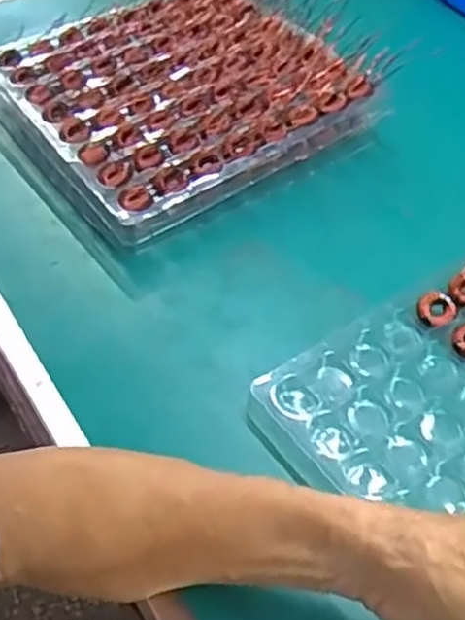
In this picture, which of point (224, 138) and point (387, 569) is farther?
point (224, 138)

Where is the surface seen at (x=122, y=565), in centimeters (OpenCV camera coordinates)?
(-5.6, 13.0, 37.2)

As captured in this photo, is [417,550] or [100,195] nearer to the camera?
[417,550]

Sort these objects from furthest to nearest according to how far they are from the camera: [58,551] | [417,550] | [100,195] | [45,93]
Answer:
[45,93]
[100,195]
[58,551]
[417,550]

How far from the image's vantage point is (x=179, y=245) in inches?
23.26

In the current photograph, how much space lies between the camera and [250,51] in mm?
668

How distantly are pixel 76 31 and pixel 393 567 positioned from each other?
1.867 feet

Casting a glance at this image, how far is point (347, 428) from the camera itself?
0.468 meters

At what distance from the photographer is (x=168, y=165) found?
0.577 metres

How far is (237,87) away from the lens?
63.3 cm

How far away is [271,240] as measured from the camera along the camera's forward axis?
0.592m

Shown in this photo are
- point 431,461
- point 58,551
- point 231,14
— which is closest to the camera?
point 58,551

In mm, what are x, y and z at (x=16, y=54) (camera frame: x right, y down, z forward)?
(-206, -242, 669)

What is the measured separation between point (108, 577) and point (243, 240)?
0.990 ft

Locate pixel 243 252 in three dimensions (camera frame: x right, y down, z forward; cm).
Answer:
(0.9, -4.7, 58.3)

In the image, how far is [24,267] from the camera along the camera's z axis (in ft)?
1.803

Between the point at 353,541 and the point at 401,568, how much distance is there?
0.024 metres

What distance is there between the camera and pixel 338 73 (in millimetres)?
640

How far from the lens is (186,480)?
0.372 metres

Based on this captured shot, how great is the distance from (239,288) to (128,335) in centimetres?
9.5

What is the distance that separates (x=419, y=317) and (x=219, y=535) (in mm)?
242

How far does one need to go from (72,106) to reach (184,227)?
0.518 feet

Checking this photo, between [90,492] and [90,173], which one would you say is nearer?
[90,492]
